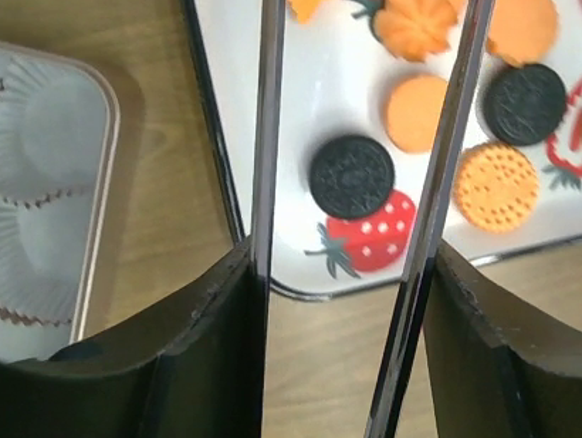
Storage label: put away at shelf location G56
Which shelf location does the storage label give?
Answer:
Shelf location G56
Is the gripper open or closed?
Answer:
The gripper is open.
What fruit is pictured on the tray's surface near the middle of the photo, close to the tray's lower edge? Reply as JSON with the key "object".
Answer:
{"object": "strawberry"}
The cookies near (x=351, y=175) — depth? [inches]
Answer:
approx. 11.5 inches
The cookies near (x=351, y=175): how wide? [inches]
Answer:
approx. 1.8 inches
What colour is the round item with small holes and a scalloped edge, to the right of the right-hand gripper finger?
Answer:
It is orange.
